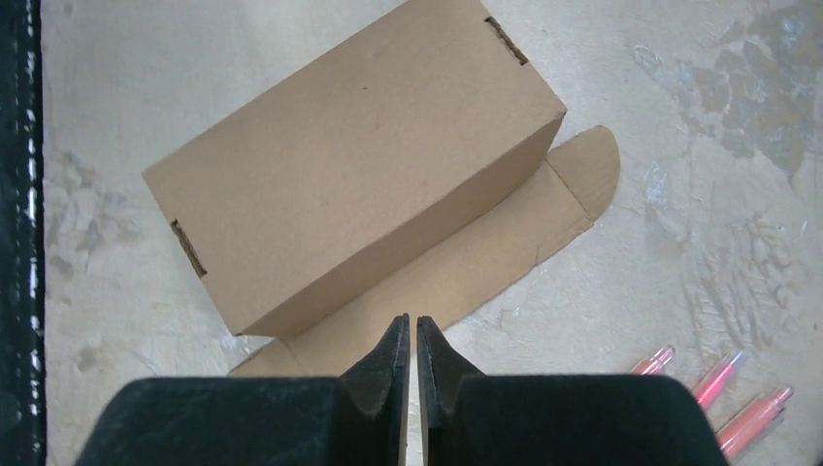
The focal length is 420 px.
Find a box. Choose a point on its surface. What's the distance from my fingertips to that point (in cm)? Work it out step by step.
Where the fingertips would meet: at (413, 313), depth ≈ 14.8 cm
Box: at (395, 138), depth ≈ 19.2 cm
Forward = object depth − fingertip depth = 19.2 − 14.8 = 4.4 cm
Right of the fingertips ≈ -0.9 cm
Down from the fingertips ≈ -7.2 cm
Straight-line distance = √(forward² + right² + down²) = √(4.4² + (-0.9)² + (-7.2)²) = 8.5 cm
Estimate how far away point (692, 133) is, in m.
0.243
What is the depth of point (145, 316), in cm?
23.6
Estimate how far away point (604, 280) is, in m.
0.230
